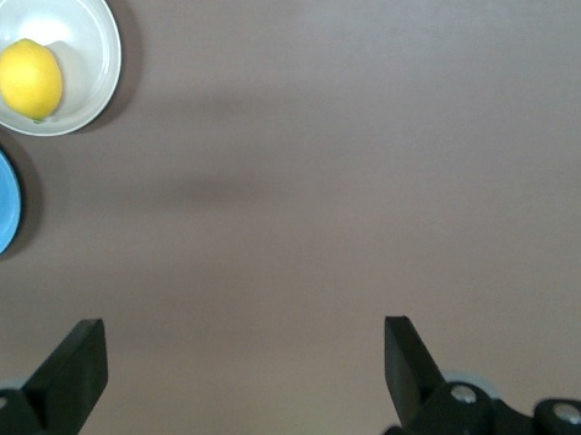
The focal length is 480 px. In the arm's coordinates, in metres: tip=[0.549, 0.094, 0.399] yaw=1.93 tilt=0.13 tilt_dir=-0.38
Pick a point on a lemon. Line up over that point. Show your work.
Lemon: pixel (30, 77)
Spot straight below the gripper: (294, 133)
Gap right in the picture ≈ -0.270 m
Gap up in the picture ≈ 0.068 m
Picture right, in the arm's axes = (cos(yaw), sin(yaw)) = (cos(1.93), sin(1.93)) = (-0.352, 0.936)
Picture up, in the arm's axes = (-sin(yaw), cos(yaw)) = (-0.936, -0.352)
Move = gap right × picture right + gap up × picture up = -0.270 × (-0.352, 0.936) + 0.068 × (-0.936, -0.352) = (0.031, -0.277) m
Target = tip + move = (0.549, 0.094) + (0.031, -0.277) = (0.580, -0.183) m
Length of the move = √(0.031² + (-0.277)²) = 0.279 m
Lined up before moving (within 0.02 m)? 0.279 ≥ 0.02, so no
